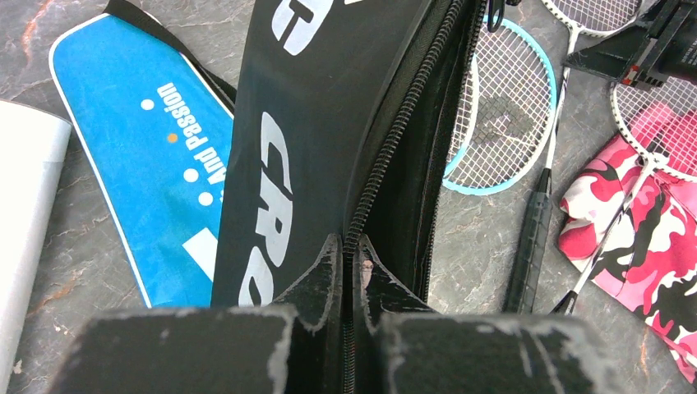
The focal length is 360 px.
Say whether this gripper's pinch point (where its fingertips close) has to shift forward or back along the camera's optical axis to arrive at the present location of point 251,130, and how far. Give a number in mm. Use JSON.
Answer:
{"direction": "forward", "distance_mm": 61}

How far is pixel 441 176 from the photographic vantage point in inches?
5.46

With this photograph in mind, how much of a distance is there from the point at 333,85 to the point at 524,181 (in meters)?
0.364

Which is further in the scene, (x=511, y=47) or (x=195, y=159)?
(x=511, y=47)

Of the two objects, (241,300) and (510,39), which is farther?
(510,39)

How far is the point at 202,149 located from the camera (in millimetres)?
320

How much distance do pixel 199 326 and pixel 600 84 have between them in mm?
599

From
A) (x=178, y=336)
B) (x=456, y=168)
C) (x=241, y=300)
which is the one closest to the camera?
(x=178, y=336)

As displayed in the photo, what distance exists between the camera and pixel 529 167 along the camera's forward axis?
17.06 inches

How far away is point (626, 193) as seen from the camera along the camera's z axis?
438 millimetres

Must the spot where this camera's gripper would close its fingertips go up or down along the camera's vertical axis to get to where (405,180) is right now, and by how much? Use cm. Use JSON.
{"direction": "up", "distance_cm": 2.5}

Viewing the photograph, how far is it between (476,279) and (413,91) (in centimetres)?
33.0

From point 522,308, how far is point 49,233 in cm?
47.7

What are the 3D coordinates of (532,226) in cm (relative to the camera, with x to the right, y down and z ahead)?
(21.2, 3.3, 42.0)

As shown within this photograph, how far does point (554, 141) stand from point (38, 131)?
53.2cm

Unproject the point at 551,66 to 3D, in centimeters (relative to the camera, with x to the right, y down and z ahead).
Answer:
(25.9, -17.3, 46.4)

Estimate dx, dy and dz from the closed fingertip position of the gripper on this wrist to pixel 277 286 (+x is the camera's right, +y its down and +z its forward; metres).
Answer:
(-0.039, 0.028, 0.038)

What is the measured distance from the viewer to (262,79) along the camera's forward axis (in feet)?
0.645

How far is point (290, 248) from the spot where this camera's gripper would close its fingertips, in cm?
3.8

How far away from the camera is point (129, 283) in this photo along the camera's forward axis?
0.318 metres

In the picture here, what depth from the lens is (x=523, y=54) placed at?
1.503ft

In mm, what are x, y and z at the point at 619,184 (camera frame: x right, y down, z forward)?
(330, -17, 438)

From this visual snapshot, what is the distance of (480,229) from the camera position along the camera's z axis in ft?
1.343

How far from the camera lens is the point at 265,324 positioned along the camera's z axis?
0.109 ft

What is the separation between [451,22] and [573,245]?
38.6 cm

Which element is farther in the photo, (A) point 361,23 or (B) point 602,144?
(B) point 602,144

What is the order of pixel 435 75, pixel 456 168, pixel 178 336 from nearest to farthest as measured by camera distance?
pixel 178 336 → pixel 435 75 → pixel 456 168
